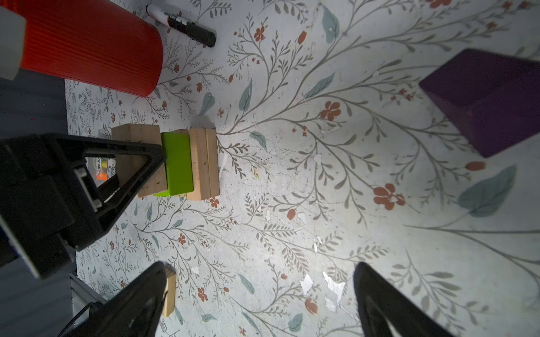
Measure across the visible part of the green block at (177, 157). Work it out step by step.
Real size ≈ 6.1 cm
Opposite edges: (173, 195), (180, 133)
Size in the image = √((180 - 173)² + (195 - 133)²) = 62 px
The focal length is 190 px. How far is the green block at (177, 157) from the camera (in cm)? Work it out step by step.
Depth = focal length × real size / size in the image = 190 × 6.1 / 62 = 18.7 cm
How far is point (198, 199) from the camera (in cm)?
20.9
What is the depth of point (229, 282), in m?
0.228
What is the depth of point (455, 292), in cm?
12.3
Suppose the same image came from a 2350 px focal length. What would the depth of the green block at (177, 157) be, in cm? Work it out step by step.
Depth = focal length × real size / size in the image = 2350 × 6.1 / 62 = 231.2 cm
